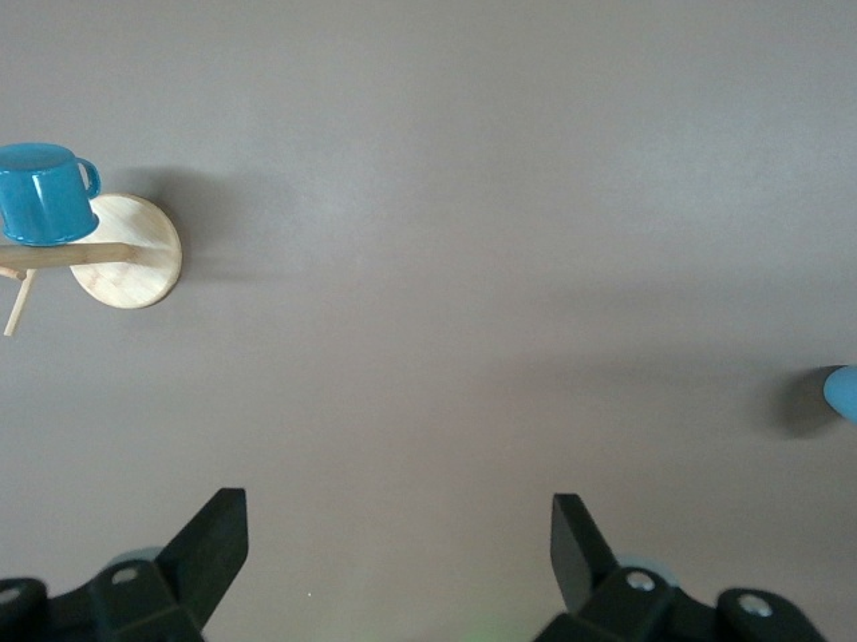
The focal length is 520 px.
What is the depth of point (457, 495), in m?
0.638
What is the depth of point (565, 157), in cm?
56.4
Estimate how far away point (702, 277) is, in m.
0.582
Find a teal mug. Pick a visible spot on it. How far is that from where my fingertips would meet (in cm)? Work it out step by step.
Where the fingertips would meet: at (400, 522), depth ≈ 16.4 cm
Teal mug: at (44, 193), depth ≈ 44.3 cm
Forward = object depth - fingertip depth = 44.3 - 16.4 = 27.9 cm
Right of the fingertips ≈ -32.4 cm
Down from the fingertips ≈ -17.7 cm
Total distance = √(forward² + right² + down²) = √(27.9² + (-32.4)² + (-17.7)²) = 46.3 cm
